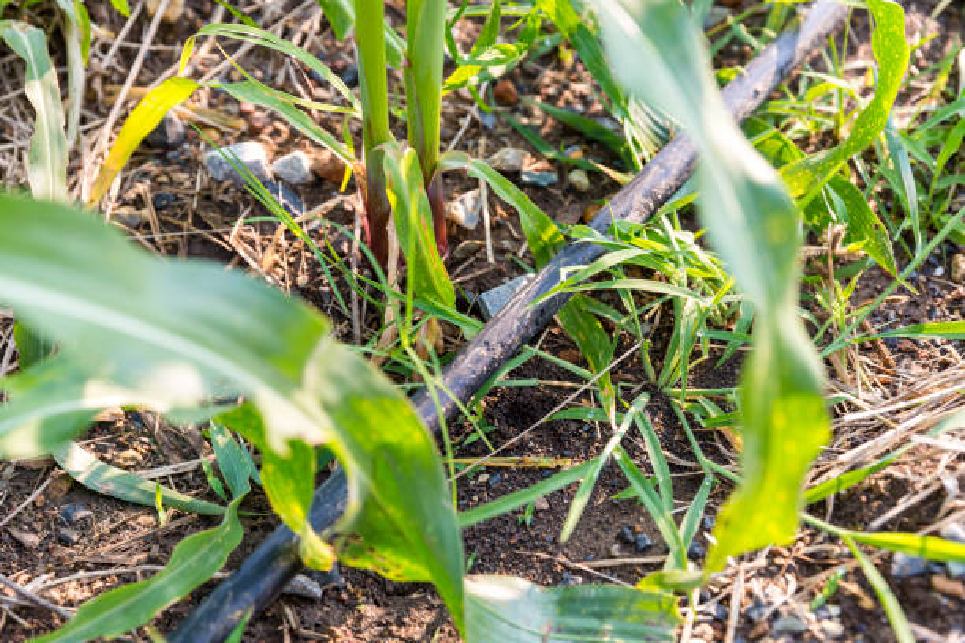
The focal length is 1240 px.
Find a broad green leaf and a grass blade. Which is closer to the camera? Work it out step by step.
Broad green leaf: pixel (125, 483), depth ~ 49.0 cm
Grass blade: pixel (156, 587), depth ~ 43.2 cm
Compare the depths: 43.2 < 49.0
Closer: grass blade
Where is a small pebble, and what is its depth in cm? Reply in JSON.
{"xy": [243, 156], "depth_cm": 58.7}
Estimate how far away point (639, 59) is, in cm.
36.1
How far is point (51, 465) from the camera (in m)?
0.50
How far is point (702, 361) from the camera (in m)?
0.54
